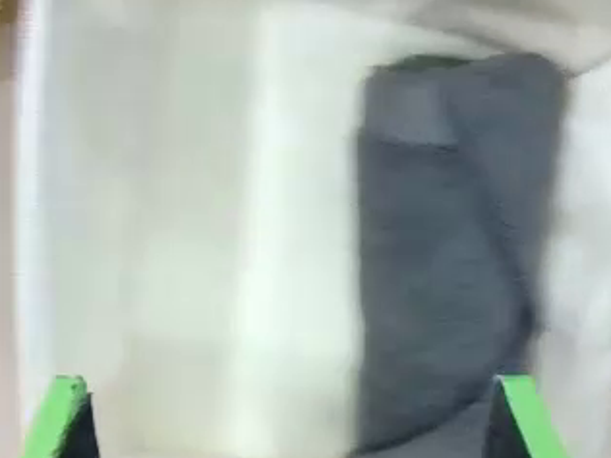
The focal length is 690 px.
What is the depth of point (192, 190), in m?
0.309
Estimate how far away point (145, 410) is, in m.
0.336
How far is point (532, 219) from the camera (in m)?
0.246
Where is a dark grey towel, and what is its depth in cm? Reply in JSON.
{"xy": [449, 248], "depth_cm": 24.6}
